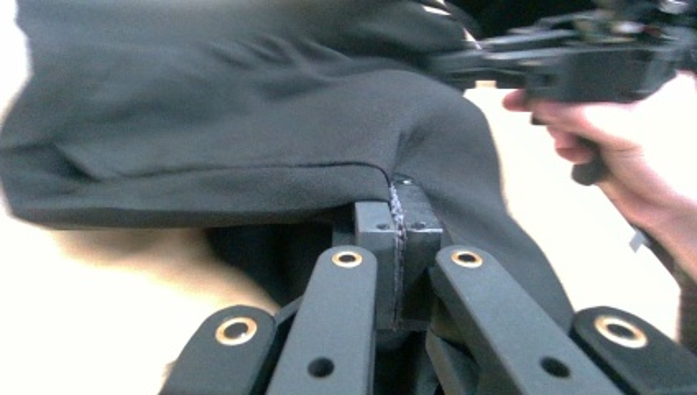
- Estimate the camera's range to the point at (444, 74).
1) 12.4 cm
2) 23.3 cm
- 2) 23.3 cm
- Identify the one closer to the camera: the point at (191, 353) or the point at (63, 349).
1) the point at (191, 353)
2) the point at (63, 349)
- 1) the point at (191, 353)
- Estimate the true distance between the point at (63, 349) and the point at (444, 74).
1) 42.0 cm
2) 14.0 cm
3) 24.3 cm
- 3) 24.3 cm
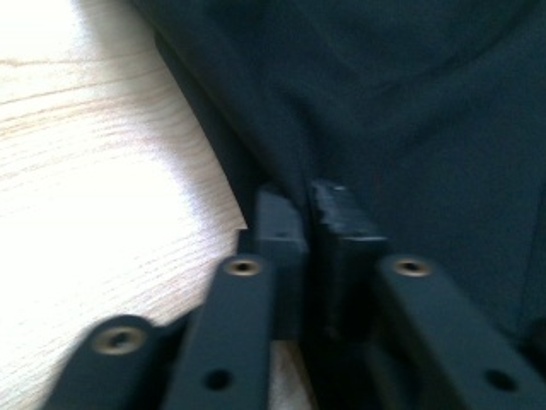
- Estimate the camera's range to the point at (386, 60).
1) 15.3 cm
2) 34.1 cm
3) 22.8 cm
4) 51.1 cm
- 1) 15.3 cm
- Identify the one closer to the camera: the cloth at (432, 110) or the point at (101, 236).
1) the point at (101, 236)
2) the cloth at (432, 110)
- 1) the point at (101, 236)
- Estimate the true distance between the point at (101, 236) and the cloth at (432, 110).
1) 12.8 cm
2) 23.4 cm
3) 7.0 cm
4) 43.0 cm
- 1) 12.8 cm
